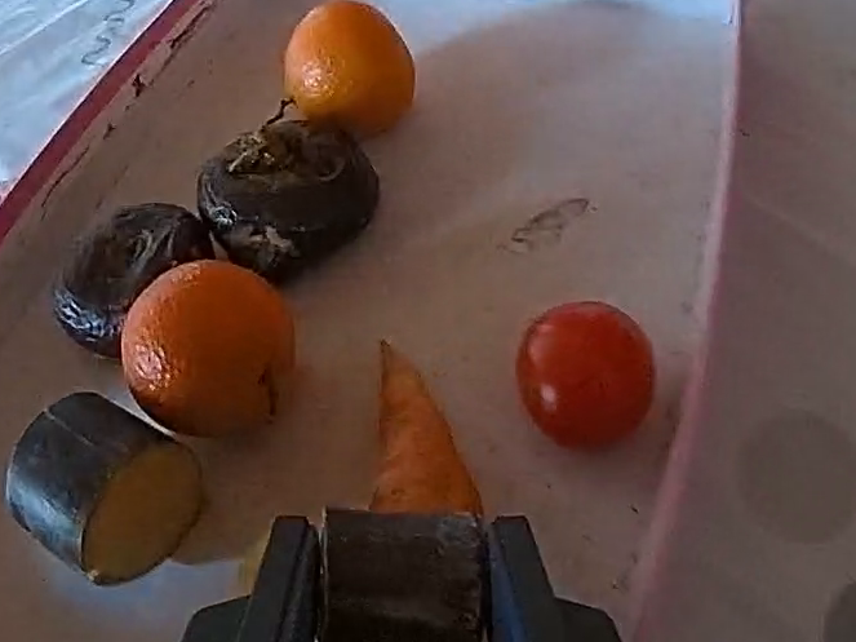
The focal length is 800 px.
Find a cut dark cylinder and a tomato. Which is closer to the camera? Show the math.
Cut dark cylinder: at (400, 631), depth ~ 10.7 cm
Tomato: at (588, 367), depth ~ 15.4 cm
Depths: 10.7 < 15.4
Closer to the camera: cut dark cylinder
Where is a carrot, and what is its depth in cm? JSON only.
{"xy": [422, 473], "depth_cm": 15.2}
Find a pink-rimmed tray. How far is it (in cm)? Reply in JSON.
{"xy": [566, 146], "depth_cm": 21.9}
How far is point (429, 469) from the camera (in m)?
0.15
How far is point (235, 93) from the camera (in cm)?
26.2
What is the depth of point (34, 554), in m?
0.17
